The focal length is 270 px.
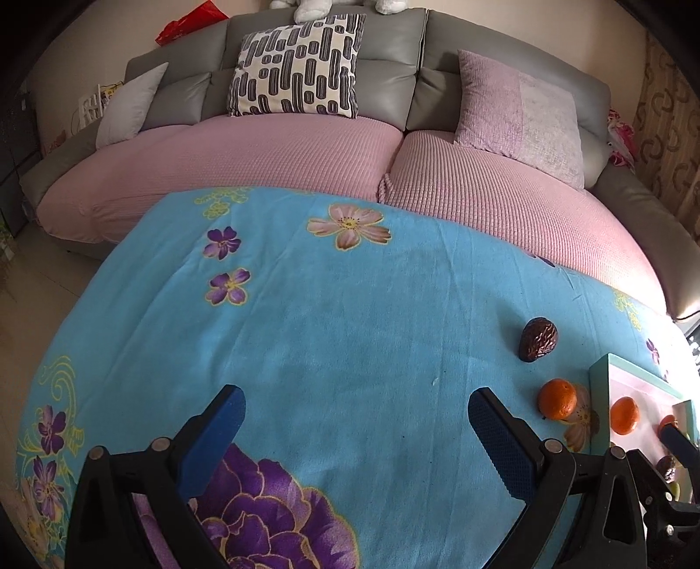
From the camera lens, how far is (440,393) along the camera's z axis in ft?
0.587

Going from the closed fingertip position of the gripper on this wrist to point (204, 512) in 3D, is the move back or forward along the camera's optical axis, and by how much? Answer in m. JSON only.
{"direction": "back", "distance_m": 0.021}

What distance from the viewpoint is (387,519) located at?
12.4cm

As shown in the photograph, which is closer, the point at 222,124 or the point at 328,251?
the point at 328,251

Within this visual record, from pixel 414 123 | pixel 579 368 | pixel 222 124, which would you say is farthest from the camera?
pixel 414 123

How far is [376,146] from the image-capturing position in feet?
1.642

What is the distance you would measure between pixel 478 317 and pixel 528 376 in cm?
7.1

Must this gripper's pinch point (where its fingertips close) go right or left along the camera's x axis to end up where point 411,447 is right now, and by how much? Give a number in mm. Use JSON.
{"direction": "right", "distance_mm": 37}

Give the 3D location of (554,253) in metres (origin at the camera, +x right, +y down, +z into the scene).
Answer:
(0.310, -0.086, 0.326)

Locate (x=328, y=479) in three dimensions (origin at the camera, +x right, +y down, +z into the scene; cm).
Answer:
(-1.6, 10.3, 13.8)

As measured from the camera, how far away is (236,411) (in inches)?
3.78

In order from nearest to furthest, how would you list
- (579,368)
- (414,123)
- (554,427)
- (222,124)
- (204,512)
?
(204,512)
(554,427)
(579,368)
(222,124)
(414,123)

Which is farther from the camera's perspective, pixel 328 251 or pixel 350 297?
pixel 328 251

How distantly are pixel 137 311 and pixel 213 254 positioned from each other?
0.095 m

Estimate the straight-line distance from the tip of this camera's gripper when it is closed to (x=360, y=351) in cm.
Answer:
6.4

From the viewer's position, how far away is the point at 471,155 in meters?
0.487

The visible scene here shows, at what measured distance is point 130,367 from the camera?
157 millimetres

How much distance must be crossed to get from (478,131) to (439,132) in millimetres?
164

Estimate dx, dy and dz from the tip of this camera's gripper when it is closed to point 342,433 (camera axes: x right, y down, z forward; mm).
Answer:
(-7, 44, 27)

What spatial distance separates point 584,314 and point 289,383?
1.082 feet

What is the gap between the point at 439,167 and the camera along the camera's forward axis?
16.71 inches

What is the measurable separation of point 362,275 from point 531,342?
161 mm

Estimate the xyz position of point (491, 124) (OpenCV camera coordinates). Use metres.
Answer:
(0.333, -0.447, 0.476)

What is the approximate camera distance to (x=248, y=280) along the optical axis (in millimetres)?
221

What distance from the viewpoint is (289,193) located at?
306mm

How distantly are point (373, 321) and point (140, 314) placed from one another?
208mm

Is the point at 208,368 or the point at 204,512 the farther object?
the point at 208,368
